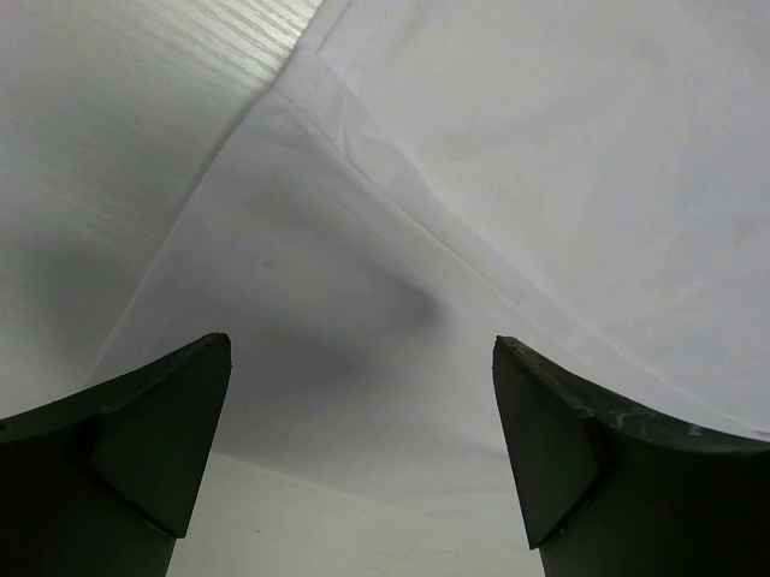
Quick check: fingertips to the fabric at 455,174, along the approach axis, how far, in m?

0.064 metres.

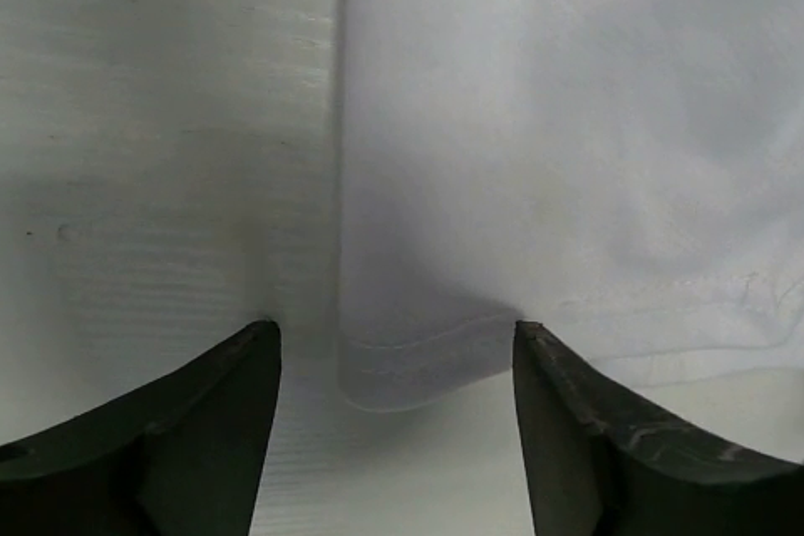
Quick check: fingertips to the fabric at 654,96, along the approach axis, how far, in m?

0.035 metres.

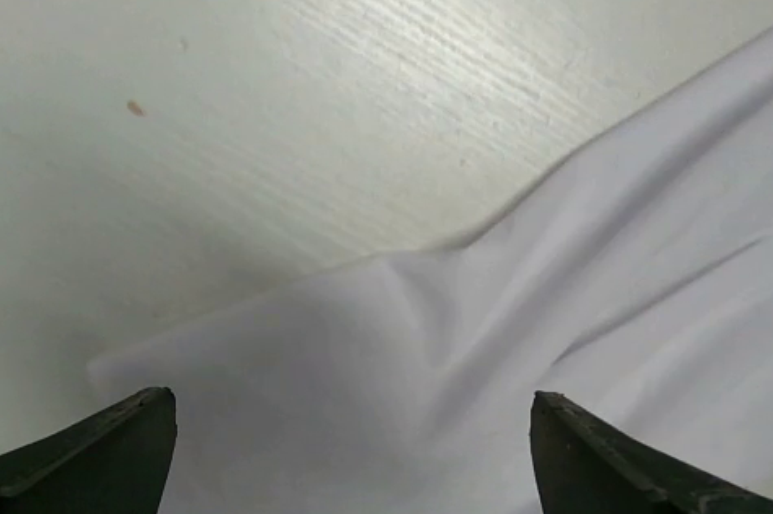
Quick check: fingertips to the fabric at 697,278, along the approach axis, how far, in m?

0.111 metres.

